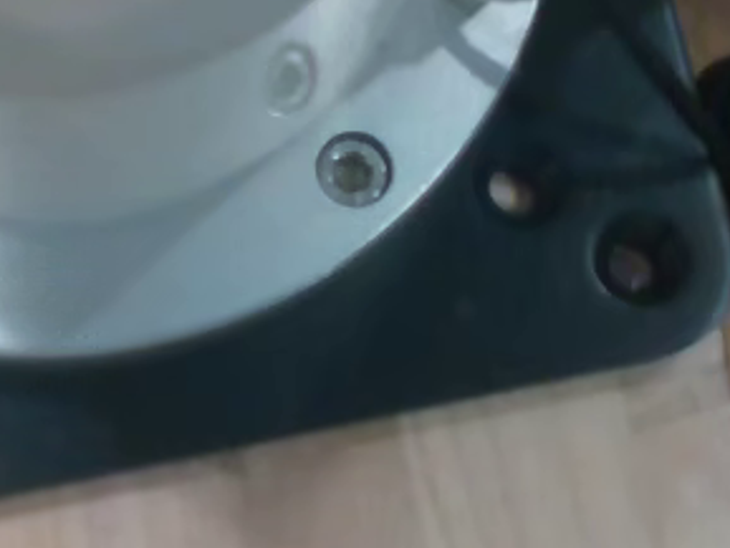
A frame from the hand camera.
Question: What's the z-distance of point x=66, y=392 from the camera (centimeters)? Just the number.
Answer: 18

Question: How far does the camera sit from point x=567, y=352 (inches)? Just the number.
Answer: 7

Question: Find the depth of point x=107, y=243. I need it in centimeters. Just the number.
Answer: 17

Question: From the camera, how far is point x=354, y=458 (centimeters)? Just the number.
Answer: 19

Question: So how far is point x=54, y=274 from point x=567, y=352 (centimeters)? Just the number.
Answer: 6

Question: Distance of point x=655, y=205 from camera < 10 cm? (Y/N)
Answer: N

